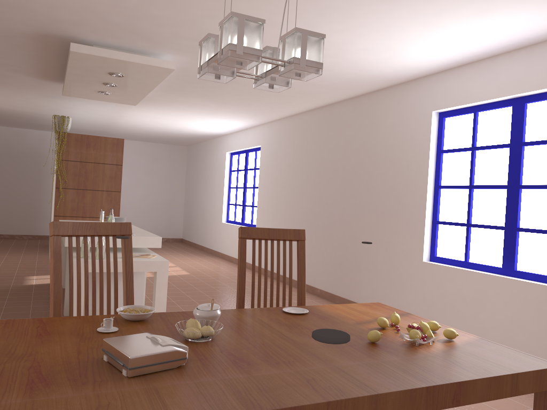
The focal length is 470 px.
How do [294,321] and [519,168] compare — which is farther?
[519,168]

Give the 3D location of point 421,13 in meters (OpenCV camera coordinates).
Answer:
(0.98, -1.27, 3.15)

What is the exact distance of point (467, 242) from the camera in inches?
164

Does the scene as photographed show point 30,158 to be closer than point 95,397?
No

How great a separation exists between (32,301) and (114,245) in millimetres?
3544

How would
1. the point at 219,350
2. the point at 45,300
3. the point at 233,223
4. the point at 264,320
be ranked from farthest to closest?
the point at 233,223, the point at 45,300, the point at 264,320, the point at 219,350

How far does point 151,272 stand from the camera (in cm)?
723

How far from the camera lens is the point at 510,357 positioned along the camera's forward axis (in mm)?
1501

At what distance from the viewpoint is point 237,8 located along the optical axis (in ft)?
10.6

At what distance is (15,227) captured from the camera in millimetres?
10682

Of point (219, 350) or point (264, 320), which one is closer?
point (219, 350)

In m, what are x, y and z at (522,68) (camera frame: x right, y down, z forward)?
(1.93, -1.06, 3.66)

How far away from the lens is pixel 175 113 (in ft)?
24.7

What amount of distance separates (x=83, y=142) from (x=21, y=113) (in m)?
2.56

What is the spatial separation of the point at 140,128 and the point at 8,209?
3.79 m

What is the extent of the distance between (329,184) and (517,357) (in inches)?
182

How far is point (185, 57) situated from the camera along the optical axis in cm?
448

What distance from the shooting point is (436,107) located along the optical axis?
4456 mm

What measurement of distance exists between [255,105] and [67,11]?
3.30 m

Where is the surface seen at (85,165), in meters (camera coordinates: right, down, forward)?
(-2.73, -0.57, 6.89)

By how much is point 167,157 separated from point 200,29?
8.70m

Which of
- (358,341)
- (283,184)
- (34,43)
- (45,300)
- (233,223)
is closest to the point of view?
(358,341)

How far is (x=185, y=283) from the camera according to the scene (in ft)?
21.4
